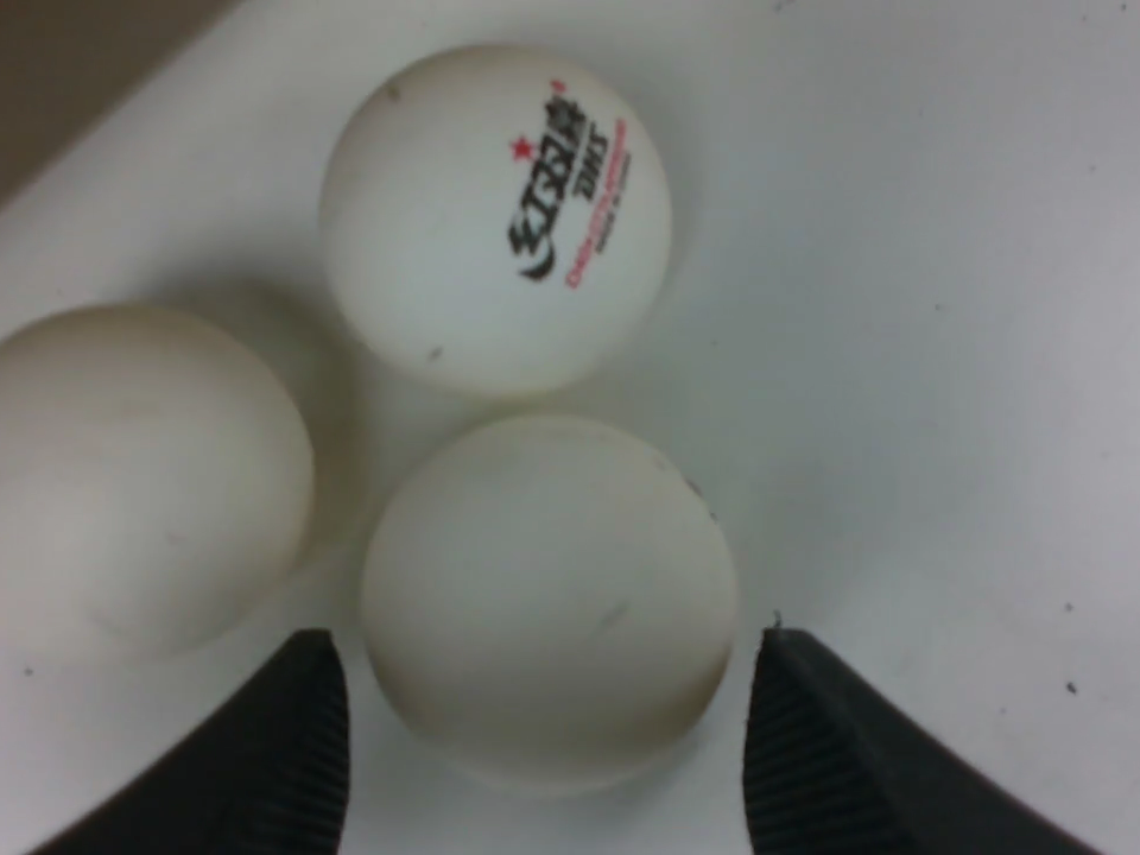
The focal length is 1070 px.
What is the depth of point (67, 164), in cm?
15.0
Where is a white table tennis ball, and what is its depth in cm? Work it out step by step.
Position in the image: (496, 217)
Edges: (495, 46), (495, 396)
Apparent span = 396 − 46 = 350 px
Physical span ≈ 3.7 cm
Distance from the camera = focal length × physical span ÷ apparent span = 1070 × 3.7 ÷ 350 = 11.3 cm
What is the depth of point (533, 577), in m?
0.101
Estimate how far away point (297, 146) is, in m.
0.149
